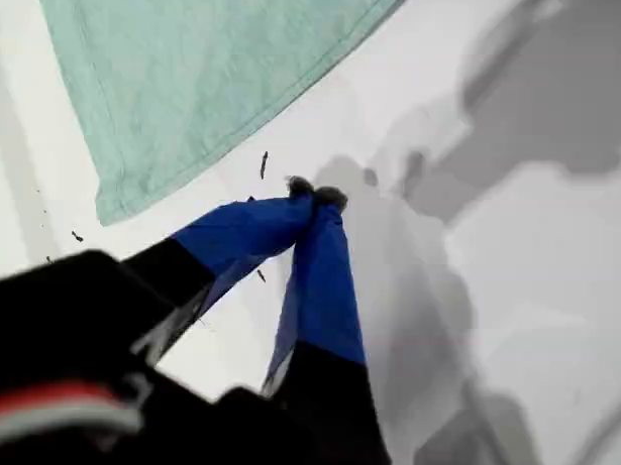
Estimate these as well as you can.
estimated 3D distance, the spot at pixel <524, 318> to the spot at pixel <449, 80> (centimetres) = 8.0
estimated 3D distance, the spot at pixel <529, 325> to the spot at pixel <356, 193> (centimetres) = 7.3
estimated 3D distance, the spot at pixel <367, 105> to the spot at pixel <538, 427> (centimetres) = 12.2
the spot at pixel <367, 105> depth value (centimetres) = 17.9
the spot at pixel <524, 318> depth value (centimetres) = 15.9
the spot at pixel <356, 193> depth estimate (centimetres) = 18.6
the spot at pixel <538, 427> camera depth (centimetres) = 16.1
